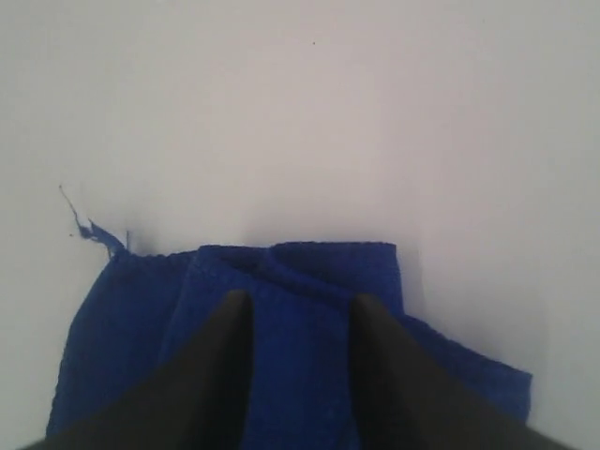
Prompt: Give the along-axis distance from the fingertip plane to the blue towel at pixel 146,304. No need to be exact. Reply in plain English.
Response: Along the gripper's pointing direction, the blue towel at pixel 146,304 lies ahead of the fingertips by 4 cm.

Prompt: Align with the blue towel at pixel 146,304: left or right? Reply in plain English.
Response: Relative to the gripper, the blue towel at pixel 146,304 is on the left.

